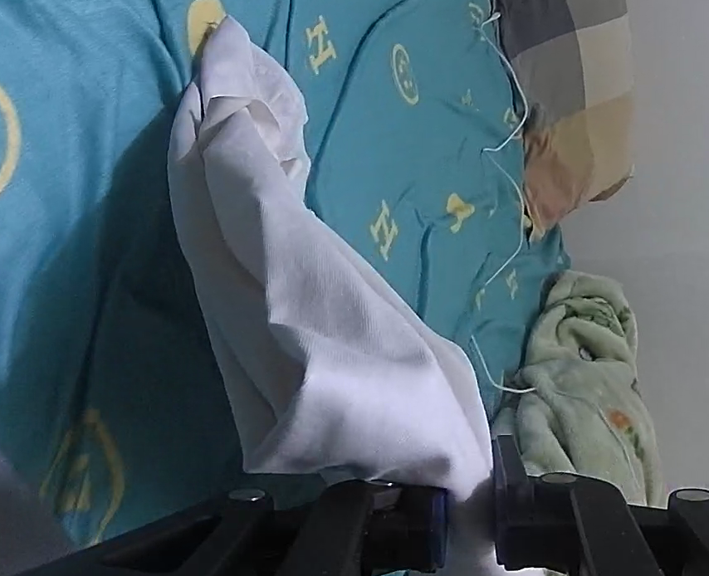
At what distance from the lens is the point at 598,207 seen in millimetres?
1613

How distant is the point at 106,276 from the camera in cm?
31.3

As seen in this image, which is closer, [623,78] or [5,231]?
[5,231]

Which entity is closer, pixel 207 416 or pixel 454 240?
pixel 207 416

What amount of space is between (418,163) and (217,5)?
35.6 centimetres

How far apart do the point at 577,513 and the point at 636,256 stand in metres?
1.77

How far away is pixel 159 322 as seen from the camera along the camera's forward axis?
342 millimetres

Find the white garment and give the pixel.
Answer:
(315, 300)

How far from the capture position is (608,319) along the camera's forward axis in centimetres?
113.7

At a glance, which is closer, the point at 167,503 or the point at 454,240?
the point at 167,503

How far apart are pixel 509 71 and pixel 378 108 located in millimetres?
559

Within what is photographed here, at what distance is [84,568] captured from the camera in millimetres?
71

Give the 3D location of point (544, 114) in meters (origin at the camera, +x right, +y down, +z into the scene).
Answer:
(0.370, -0.352, 1.165)

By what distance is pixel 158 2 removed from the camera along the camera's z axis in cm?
35.3

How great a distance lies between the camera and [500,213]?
102.0 centimetres

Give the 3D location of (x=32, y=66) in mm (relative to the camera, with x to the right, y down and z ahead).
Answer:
(-173, -113, 278)

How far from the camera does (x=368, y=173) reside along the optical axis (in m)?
0.60

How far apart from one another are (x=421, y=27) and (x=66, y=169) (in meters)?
0.58
